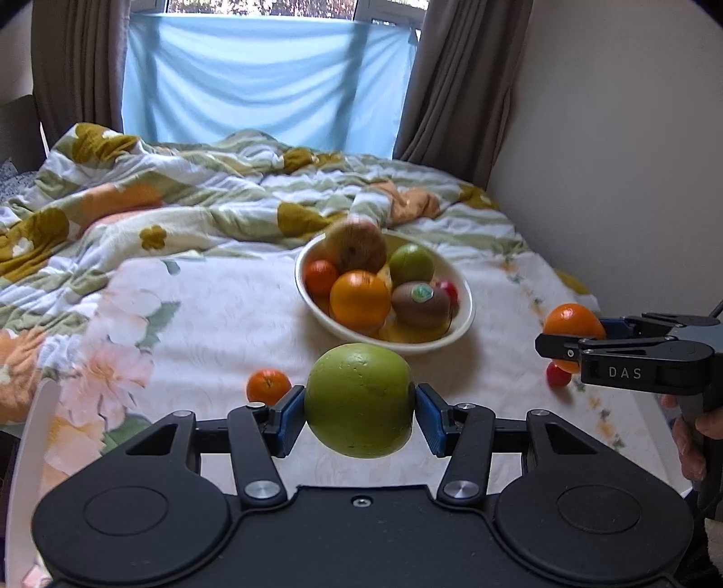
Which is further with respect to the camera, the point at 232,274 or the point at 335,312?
the point at 232,274

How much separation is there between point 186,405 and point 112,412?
0.233ft

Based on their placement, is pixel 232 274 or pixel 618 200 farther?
pixel 618 200

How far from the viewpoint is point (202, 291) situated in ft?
1.098

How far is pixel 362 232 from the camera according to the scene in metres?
0.342

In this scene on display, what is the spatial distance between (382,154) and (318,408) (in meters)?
1.601

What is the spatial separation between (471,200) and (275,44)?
1.039 meters

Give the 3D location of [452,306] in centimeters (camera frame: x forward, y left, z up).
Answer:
(36.8, -10.1, 1.1)

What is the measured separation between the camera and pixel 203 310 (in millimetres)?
317

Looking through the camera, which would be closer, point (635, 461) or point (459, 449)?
point (459, 449)

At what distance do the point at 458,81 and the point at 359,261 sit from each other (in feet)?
4.105

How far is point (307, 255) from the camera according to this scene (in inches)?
14.01

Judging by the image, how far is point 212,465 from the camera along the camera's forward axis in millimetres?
213

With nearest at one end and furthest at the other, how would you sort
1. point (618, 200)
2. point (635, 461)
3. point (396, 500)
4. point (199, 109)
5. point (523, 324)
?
point (396, 500) → point (635, 461) → point (523, 324) → point (618, 200) → point (199, 109)

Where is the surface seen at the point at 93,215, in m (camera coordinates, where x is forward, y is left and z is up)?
(0.626, 0.684, 0.256)

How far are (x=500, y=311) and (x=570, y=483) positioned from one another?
37.6cm

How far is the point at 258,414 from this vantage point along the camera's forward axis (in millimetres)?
102

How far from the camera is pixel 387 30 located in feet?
3.472

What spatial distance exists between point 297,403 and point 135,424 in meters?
0.191

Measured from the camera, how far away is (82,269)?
1.760ft

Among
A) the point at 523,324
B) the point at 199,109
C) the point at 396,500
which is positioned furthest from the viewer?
the point at 199,109

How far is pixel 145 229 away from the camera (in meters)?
0.614

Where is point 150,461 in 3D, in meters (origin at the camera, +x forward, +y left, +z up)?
(0.063, 0.050, -0.035)
